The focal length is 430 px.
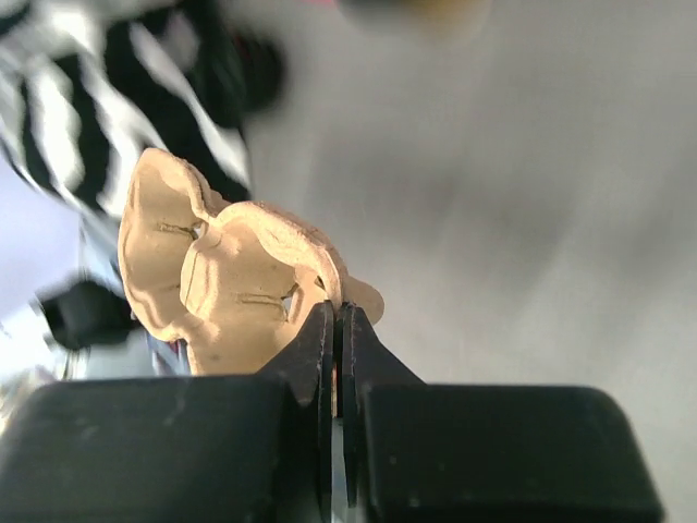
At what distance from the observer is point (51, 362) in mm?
474

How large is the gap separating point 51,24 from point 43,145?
132 mm

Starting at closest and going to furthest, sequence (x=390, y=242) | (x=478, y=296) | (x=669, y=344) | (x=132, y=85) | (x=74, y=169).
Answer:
(x=669, y=344)
(x=478, y=296)
(x=390, y=242)
(x=132, y=85)
(x=74, y=169)

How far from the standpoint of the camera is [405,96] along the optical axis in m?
0.346

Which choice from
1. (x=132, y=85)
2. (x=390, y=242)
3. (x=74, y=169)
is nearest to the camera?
(x=390, y=242)

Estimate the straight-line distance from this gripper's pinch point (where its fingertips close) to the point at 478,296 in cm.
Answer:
20.5

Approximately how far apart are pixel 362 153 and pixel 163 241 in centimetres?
18.9

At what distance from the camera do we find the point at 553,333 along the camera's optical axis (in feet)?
0.971

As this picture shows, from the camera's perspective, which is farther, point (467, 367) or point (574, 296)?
point (467, 367)

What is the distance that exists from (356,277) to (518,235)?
15.2 cm

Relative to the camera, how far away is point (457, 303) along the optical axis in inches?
13.32

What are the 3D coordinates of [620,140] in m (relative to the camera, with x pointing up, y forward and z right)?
(0.074, 0.259, 0.166)

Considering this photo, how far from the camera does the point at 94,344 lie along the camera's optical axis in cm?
49.6

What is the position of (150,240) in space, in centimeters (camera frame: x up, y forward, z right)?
(1.3, 26.6, -12.5)

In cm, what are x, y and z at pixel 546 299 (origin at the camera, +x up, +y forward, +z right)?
(-2.7, 29.7, 13.7)

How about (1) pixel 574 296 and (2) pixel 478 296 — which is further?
(2) pixel 478 296

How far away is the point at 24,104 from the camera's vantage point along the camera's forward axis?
446 millimetres

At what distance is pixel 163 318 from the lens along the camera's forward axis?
24.4cm

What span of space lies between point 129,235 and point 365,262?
0.198m

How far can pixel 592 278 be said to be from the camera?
10.91 inches

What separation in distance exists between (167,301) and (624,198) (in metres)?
0.288

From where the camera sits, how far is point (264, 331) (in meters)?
0.214

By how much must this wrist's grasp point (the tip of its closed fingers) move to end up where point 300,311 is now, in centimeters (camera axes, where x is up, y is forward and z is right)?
(-0.6, 5.2, -2.1)

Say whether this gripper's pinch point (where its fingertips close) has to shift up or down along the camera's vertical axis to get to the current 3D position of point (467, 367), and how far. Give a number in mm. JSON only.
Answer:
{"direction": "down", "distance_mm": 67}

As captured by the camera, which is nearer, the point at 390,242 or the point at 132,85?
the point at 390,242

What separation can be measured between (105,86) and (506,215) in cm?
39.3

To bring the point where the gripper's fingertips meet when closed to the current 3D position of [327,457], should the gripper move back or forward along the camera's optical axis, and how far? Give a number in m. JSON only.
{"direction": "back", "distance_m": 0.086}
